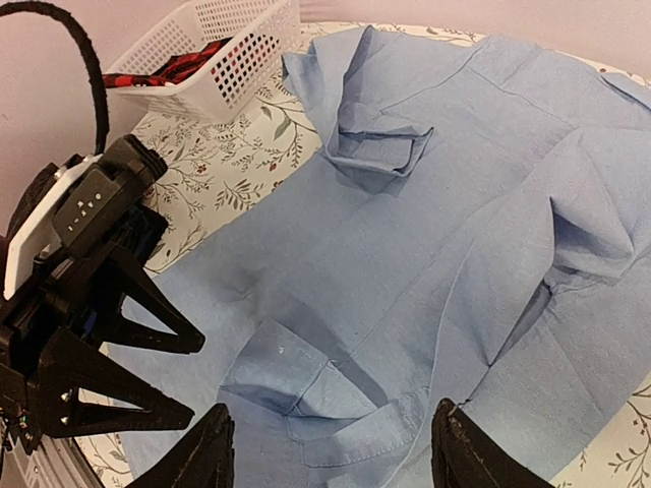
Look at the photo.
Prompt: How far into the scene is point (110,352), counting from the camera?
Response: Around 325 mm.

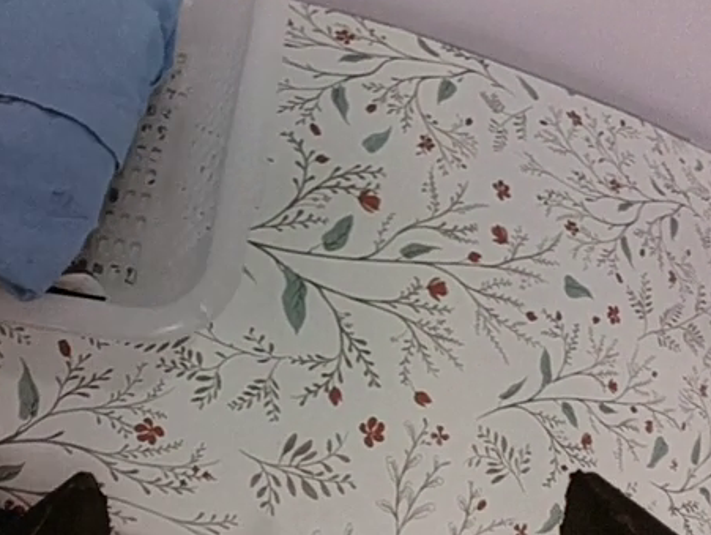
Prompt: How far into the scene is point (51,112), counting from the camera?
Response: Around 223 mm.

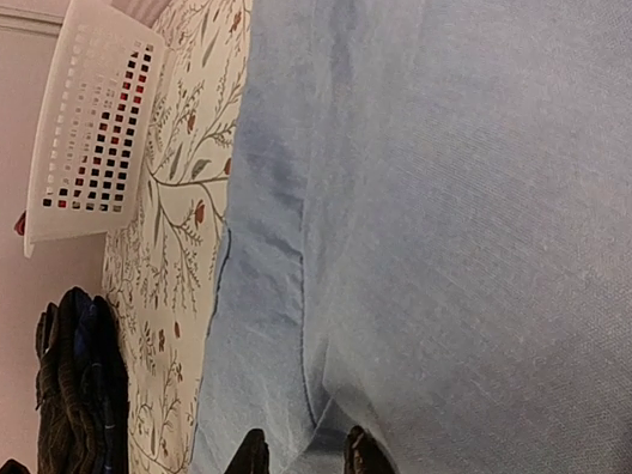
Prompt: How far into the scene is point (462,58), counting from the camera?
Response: Around 93 mm.

